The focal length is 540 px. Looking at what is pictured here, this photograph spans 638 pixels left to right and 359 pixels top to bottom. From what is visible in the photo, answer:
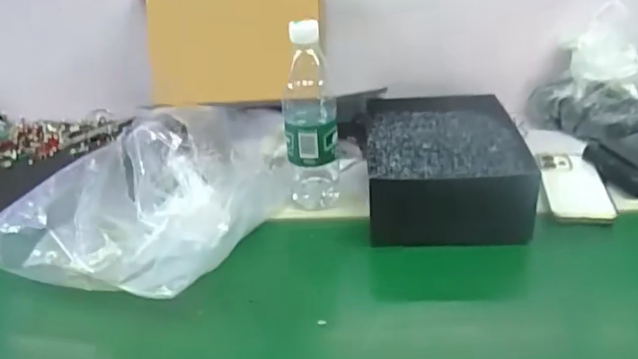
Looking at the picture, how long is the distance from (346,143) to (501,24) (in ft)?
1.43

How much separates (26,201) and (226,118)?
0.27 meters

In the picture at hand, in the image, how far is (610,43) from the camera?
76.8cm

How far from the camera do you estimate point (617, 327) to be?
81.1 centimetres

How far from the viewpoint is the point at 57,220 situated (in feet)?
1.89

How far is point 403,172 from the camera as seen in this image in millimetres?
611

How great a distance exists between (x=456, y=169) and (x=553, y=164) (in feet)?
0.59

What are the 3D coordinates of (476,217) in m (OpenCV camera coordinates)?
(0.175, 0.042, 0.603)

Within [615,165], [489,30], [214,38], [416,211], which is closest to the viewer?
[416,211]

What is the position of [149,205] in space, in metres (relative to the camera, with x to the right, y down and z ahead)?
(-0.197, 0.031, 0.634)

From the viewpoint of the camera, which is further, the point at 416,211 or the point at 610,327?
the point at 610,327

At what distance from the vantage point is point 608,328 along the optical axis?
2.699ft

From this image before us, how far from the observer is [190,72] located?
75.5cm

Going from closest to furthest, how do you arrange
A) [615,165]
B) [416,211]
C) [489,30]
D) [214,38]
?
1. [416,211]
2. [615,165]
3. [214,38]
4. [489,30]

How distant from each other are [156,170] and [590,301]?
68.6 cm

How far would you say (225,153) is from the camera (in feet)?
2.52

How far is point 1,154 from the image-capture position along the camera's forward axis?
849mm

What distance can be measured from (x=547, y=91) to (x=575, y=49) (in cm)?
6.9

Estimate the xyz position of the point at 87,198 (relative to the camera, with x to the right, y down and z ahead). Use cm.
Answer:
(-25.9, 2.2, 61.0)

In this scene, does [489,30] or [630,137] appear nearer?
[630,137]

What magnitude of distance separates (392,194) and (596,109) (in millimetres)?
368

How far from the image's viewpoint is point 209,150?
76.8 centimetres

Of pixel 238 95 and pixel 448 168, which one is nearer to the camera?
pixel 448 168
